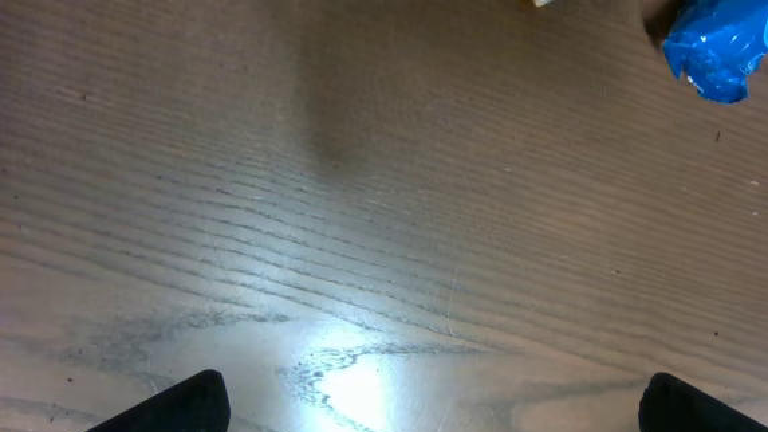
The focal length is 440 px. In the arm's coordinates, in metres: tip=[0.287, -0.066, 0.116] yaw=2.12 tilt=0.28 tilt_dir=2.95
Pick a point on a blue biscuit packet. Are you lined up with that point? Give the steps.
Blue biscuit packet: pixel (728, 31)
Going straight down, the gripper lands at: (381, 246)
Gap right in the picture ≈ 0.146 m
Gap up in the picture ≈ 0.098 m
Picture right, in the arm's axes = (cos(yaw), sin(yaw)) = (cos(2.12), sin(2.12)) = (-0.522, 0.853)
Picture up, in the arm's axes = (-sin(yaw), cos(yaw)) = (-0.853, -0.522)
Move = gap right * picture right + gap up * picture up = 0.146 * (-0.522, 0.853) + 0.098 * (-0.853, -0.522) = (-0.160, 0.073) m
Goal = tip + move = (0.287, -0.066) + (-0.160, 0.073) = (0.127, 0.007) m
Distance to move = sqrt((-0.160)^2 + 0.073^2) = 0.176 m
Lined up (within 0.02 m)? 0.176 >= 0.02, so no
